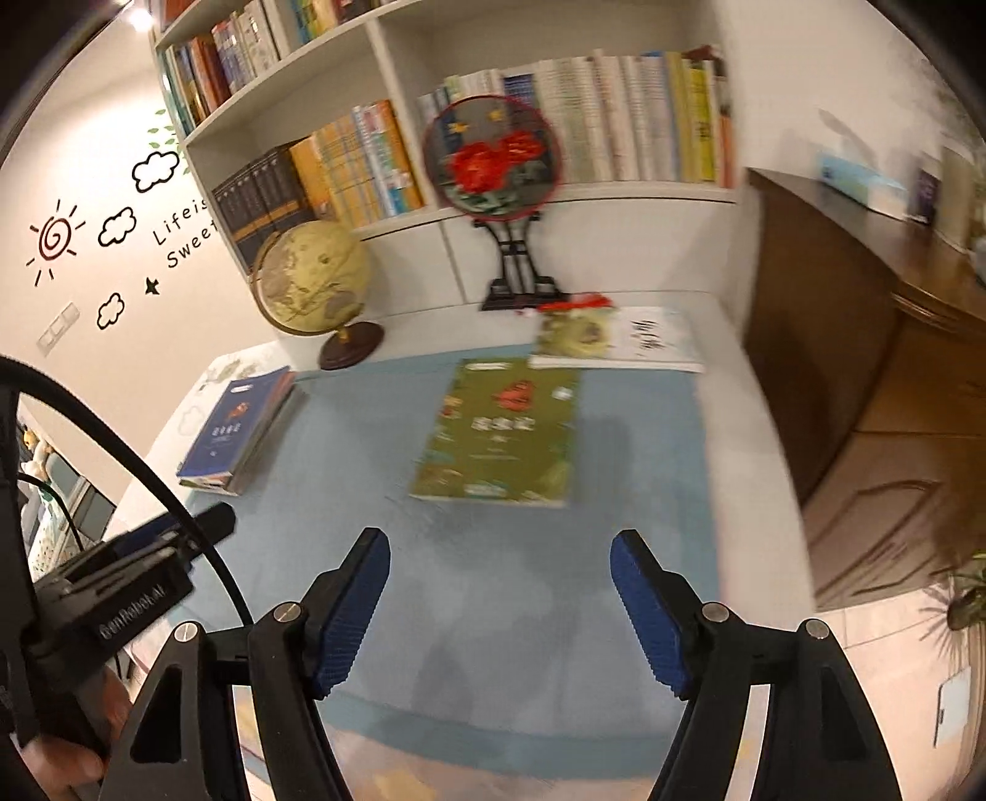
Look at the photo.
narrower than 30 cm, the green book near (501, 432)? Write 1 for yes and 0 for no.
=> 1
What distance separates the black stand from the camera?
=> around 61.7 cm
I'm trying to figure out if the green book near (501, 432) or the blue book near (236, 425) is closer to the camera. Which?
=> the green book
